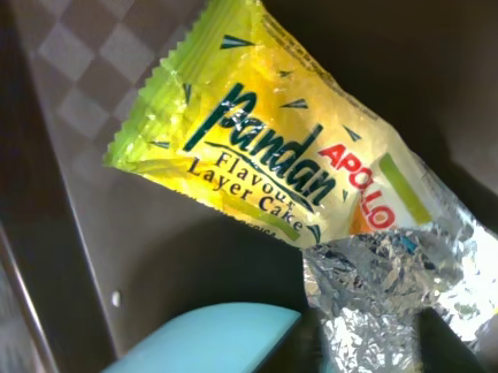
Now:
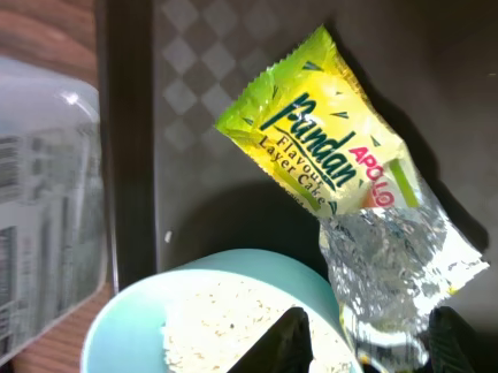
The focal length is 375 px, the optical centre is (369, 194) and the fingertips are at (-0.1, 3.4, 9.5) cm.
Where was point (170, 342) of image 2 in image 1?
out of view
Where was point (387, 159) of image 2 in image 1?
[374, 156]
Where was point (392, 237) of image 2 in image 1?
[404, 255]
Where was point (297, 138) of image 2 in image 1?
[243, 150]
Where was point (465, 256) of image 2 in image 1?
out of view
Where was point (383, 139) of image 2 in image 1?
[363, 129]
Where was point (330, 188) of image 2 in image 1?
[305, 208]
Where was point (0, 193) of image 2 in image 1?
out of view
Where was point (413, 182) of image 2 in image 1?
[417, 182]
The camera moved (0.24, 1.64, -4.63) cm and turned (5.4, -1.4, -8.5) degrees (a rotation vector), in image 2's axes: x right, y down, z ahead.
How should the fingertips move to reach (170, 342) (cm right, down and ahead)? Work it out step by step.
Match in image 1: out of view, so can't triangulate
Depth by eye: about 18.1 cm
Right of the camera = (x - centre x) * depth / focal length = (170 - 369) * 18.1 / 375 = -9.6 cm
Down from the camera = (y - centre y) * depth / focal length = (342 - 194) * 18.1 / 375 = 7.1 cm
From the fingertips = (right, down, depth) - fingertips = (-9.6, 7.1, 18.1) - (-0.1, 3.4, 9.5) = (-9.5, 3.7, 8.6) cm
Between the fingers? no
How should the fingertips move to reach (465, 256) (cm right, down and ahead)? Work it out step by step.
Match in image 1: out of view, so can't triangulate
Depth by eye: about 15.9 cm
Right of the camera = (x - centre x) * depth / focal length = (465 - 369) * 15.9 / 375 = 4.1 cm
Down from the camera = (y - centre y) * depth / focal length = (256 - 194) * 15.9 / 375 = 2.6 cm
From the fingertips = (right, down, depth) - fingertips = (4.1, 2.6, 15.9) - (-0.1, 3.4, 9.5) = (4.2, -0.8, 6.4) cm
Between the fingers? no
